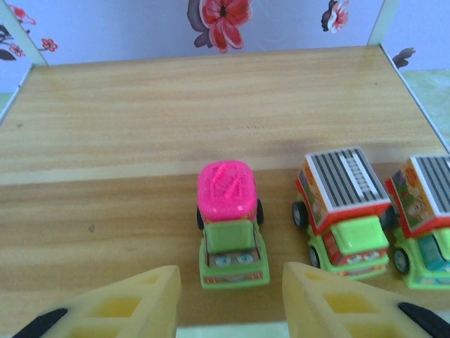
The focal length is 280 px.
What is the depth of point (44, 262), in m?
0.134
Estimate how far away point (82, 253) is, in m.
0.136
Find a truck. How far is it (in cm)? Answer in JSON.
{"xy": [233, 262], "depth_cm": 10.9}
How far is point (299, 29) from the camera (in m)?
0.391
